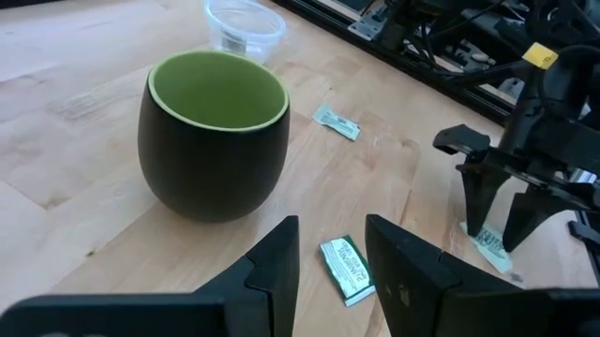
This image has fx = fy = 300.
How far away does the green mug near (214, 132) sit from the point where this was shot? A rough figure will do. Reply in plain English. 16 centimeters from the camera.
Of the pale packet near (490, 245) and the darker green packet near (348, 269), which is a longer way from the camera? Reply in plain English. Looks like the pale packet.
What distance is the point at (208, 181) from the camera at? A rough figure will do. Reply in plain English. That's 18 centimeters.
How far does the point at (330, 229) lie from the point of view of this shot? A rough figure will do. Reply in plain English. Looks like 27 centimeters.
